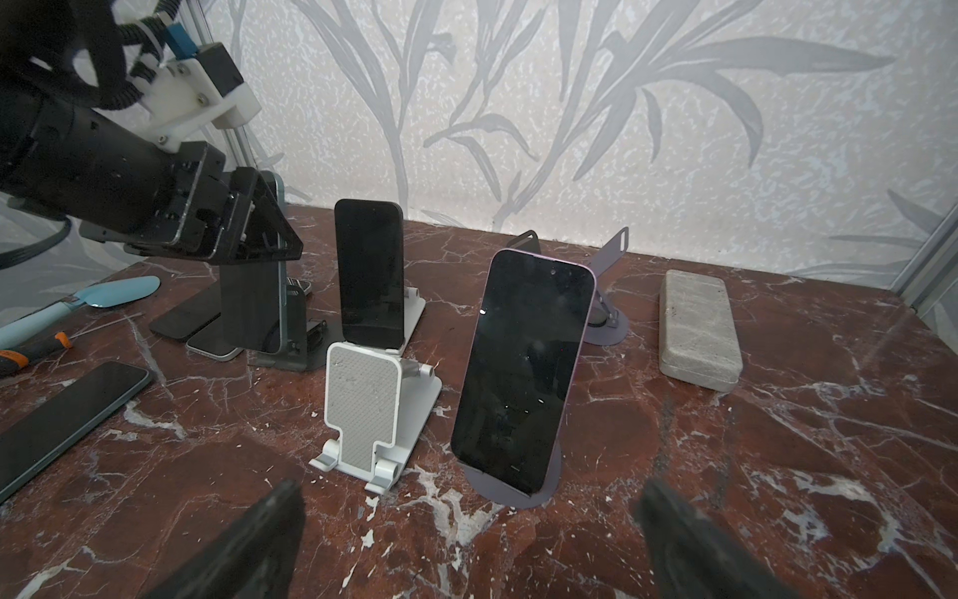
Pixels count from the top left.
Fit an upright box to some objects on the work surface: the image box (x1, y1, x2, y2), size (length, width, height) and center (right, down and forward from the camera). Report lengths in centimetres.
- white phone stand: [309, 342, 442, 494], [10.8, 6.8, 9.4], [-8.2, 7.5, 28.1] cm

